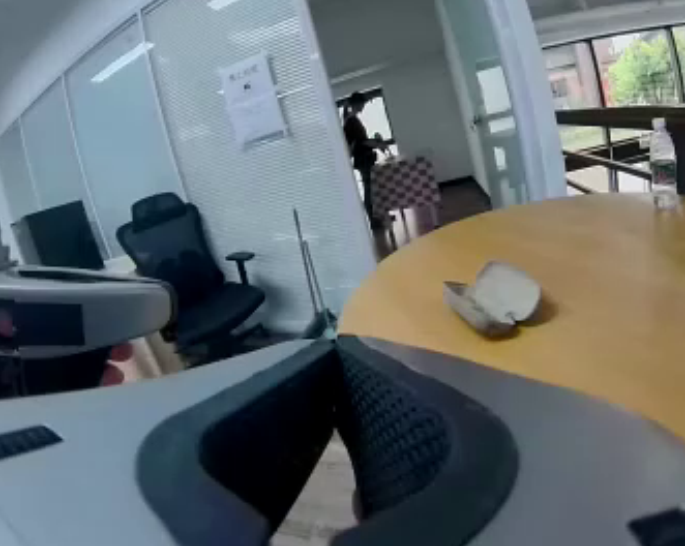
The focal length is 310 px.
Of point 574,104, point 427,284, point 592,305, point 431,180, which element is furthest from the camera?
point 574,104

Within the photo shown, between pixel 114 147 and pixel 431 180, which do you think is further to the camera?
pixel 431 180

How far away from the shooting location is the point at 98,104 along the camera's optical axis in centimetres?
178.7

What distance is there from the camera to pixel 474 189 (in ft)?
12.60

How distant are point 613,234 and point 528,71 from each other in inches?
39.20

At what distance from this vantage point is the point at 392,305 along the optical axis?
0.68m

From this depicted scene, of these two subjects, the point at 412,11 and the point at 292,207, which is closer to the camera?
the point at 292,207

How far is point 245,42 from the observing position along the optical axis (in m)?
1.35

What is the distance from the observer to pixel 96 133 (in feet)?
6.25

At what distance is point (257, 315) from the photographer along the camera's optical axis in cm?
217.0

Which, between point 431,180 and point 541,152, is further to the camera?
point 431,180

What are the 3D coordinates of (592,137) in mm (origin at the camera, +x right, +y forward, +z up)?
(3950, 3792, 1869)

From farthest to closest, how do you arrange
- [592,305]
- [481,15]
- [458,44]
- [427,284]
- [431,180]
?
[431,180] → [458,44] → [481,15] → [427,284] → [592,305]

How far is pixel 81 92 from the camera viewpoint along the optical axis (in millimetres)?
1788

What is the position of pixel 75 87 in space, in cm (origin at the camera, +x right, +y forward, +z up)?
(-222.2, 178.9, 135.2)

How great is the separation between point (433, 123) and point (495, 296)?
4179 mm

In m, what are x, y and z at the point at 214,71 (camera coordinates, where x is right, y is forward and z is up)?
(-0.758, 1.471, 1.120)

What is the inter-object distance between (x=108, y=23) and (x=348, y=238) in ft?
7.62

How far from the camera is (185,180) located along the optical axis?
1.85 metres

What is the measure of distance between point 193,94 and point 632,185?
19.606 feet

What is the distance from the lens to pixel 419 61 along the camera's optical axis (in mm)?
3601

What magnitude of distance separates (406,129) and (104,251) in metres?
3.99

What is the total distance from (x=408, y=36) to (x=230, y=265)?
3.66m
